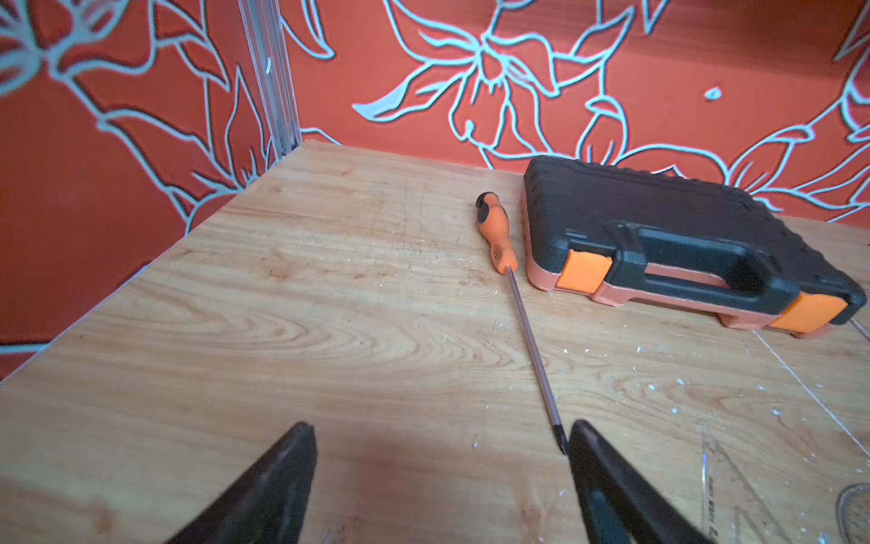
Operator: What is the depth gap between the gripper fingertips and the ruler @ column 738, row 518, along the approach direction only? No need to be exact.
Robot: 0.03 m
Operator: Which way, and how far, should the hand shift sideways to be centered on the ruler @ column 738, row 518? No need to be exact.
Robot: 0.16 m to the right
Operator: How far up or down in the gripper frame must the TCP shift to be aligned with the ruler @ column 738, row 518? No need to be exact.
Robot: 0.11 m down
